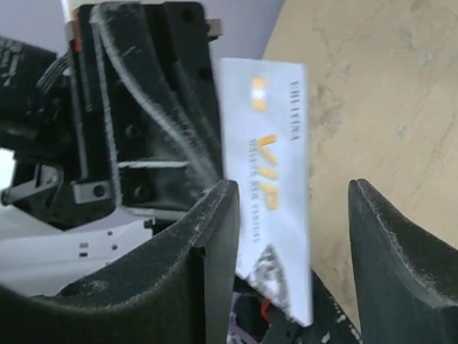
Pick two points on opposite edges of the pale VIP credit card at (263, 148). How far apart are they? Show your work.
Real span ~ 8.6 cm
Endpoints: (262, 61), (267, 298)
Apparent span = sqrt((267 - 262)**2 + (298 - 61)**2) = 237 px
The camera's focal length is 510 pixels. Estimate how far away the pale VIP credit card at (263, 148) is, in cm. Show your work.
Distance from the camera = focal length * real span / apparent span = 510 * 8.6 / 237 = 18.5 cm
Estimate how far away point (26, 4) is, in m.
0.65
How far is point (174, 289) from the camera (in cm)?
7.2
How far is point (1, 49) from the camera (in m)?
0.28
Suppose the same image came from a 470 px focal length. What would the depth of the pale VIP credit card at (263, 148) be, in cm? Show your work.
Distance from the camera = focal length * real span / apparent span = 470 * 8.6 / 237 = 17.1 cm
